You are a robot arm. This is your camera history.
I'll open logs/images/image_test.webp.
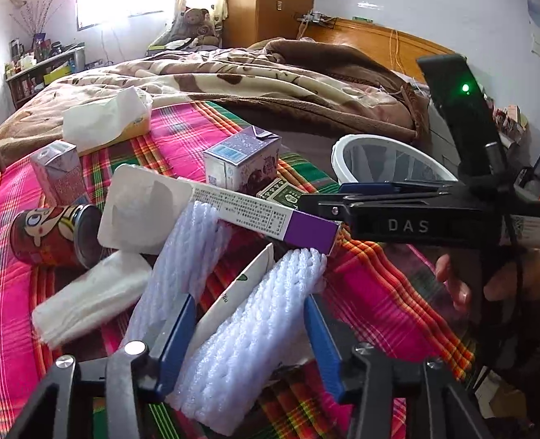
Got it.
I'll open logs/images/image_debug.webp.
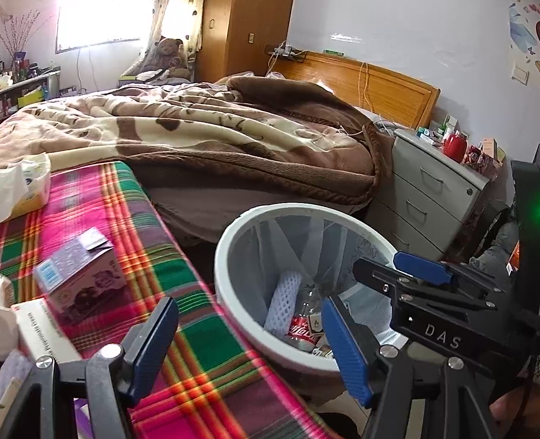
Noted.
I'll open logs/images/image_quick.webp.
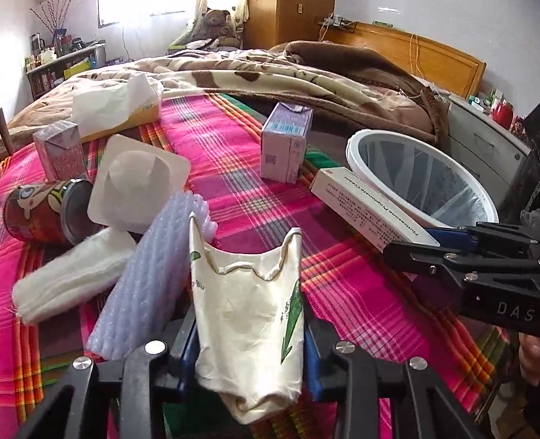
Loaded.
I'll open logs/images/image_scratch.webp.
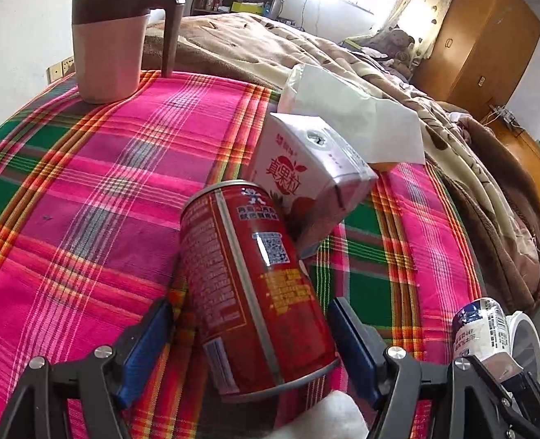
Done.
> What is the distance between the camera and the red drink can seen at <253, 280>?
84 mm.
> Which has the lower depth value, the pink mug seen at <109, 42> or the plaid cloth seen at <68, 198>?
The plaid cloth.
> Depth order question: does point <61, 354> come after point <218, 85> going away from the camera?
Nope.
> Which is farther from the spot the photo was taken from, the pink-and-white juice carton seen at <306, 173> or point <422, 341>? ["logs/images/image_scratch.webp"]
Point <422, 341>.
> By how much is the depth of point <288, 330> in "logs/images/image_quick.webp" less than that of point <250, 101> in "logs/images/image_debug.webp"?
1041 mm.
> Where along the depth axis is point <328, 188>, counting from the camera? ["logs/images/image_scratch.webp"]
95 mm.
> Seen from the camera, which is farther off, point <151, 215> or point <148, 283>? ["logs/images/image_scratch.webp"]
Point <151, 215>.
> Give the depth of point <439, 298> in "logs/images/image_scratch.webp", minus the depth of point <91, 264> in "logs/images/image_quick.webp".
45 mm.
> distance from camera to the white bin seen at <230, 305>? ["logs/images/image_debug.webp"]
208 mm.
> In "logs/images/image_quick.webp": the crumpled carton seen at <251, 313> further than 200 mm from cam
Nope.
